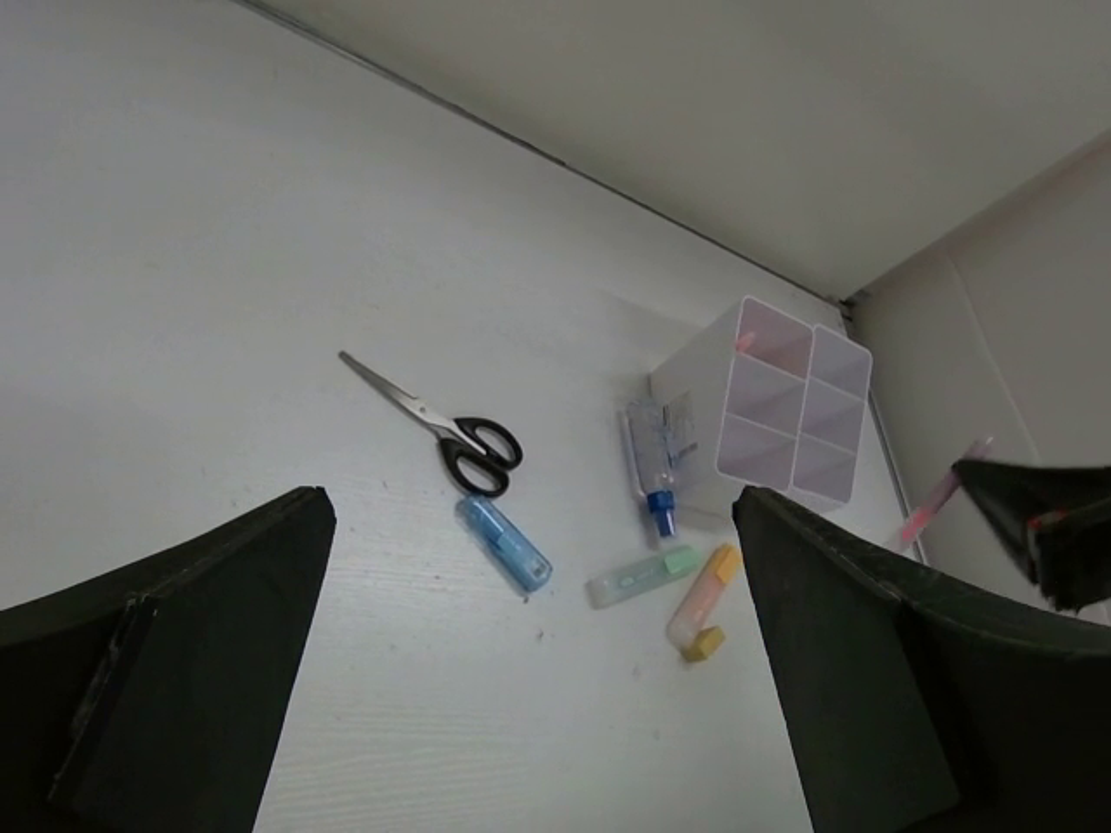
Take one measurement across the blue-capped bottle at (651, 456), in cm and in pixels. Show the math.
Physical span ≈ 12.8 cm
Edge pixels: (641, 399), (666, 536)
Span in the image = √((666 - 641)² + (536 - 399)²) = 139 px
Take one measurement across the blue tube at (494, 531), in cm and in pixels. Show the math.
Physical span ≈ 8.4 cm
Edge pixels: (464, 499), (544, 584)
Span in the image = √((544 - 464)² + (584 - 499)²) = 117 px
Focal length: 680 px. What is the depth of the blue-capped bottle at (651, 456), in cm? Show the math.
Depth = focal length × physical span / span in the image = 680 × 12.8 / 139 = 62.6 cm
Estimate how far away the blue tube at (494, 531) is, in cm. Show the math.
Depth = focal length × physical span / span in the image = 680 × 8.4 / 117 = 48.8 cm
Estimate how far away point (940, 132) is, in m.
0.763
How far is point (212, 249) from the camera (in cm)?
46.5
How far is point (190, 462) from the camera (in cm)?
39.8
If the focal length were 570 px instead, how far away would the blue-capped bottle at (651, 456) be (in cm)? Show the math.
Depth = focal length × physical span / span in the image = 570 × 12.8 / 139 = 52.5 cm
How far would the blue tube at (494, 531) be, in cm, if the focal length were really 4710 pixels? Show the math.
Depth = focal length × physical span / span in the image = 4710 × 8.4 / 117 = 338.2 cm
